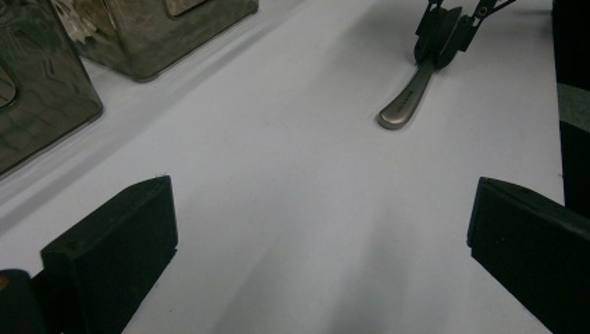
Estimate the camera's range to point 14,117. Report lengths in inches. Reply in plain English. Measured from the camera, point 14,117 is 5.8 inches away.
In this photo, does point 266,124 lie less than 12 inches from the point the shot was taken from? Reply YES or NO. YES
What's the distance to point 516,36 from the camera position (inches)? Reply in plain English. The camera is separated from point 516,36 by 11.5 inches.
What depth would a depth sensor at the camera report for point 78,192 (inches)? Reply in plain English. In this image, the depth of point 78,192 is roughly 6.0 inches.
